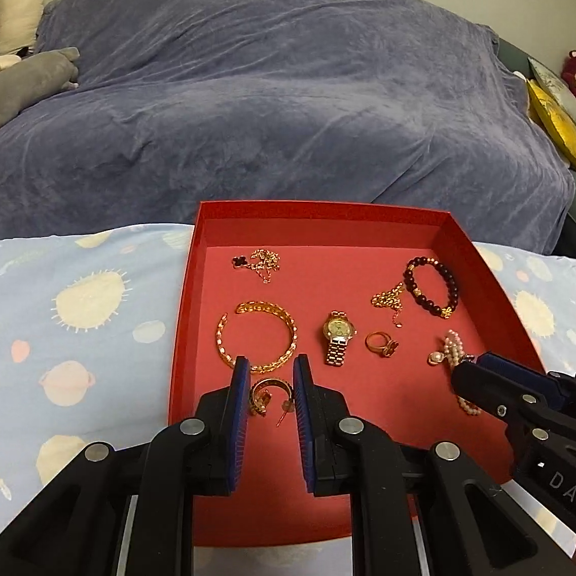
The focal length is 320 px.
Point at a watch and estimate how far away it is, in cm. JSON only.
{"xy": [338, 329], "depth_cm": 21.4}
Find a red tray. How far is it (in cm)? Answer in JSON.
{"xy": [341, 253], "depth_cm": 28.7}
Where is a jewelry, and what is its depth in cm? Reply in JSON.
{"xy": [445, 313], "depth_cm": 24.0}
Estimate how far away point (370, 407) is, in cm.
19.1
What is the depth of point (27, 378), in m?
0.172
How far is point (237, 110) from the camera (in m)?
0.604
